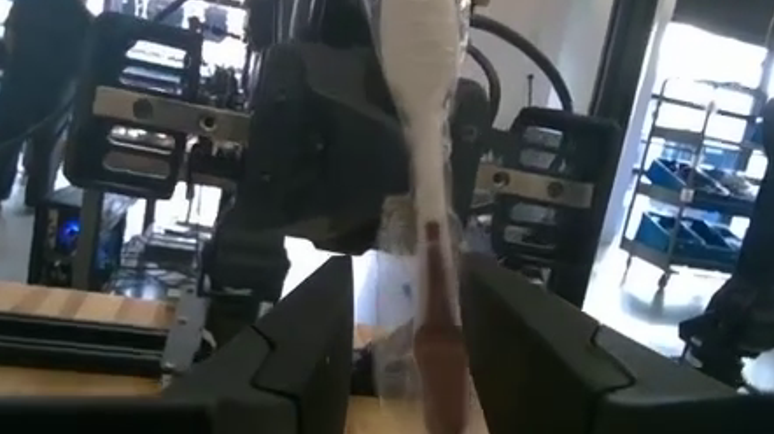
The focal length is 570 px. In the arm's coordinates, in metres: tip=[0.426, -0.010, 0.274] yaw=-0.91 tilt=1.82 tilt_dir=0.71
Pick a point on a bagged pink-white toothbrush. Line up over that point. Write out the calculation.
Bagged pink-white toothbrush: pixel (421, 42)
Where the gripper would land: (413, 268)
Gap right in the image: about -0.007 m
Gap up in the image: about 0.004 m
Image right, in the arm's axes = (cos(yaw), sin(yaw)) = (cos(-0.91), sin(-0.91)) = (0.614, -0.790)
Image up, in the arm's axes = (-sin(yaw), cos(yaw)) = (0.790, 0.614)
Move = gap right * image right + gap up * image up = -0.007 * (0.614, -0.790) + 0.004 * (0.790, 0.614) = (-0.001, 0.008) m
Goal = tip + move = (0.426, -0.010) + (-0.001, 0.008) = (0.425, -0.002) m
Distance to move = sqrt((-0.001)^2 + 0.008^2) = 0.008 m
Lined up before the move (within 0.02 m)? 0.008 < 0.02, so yes
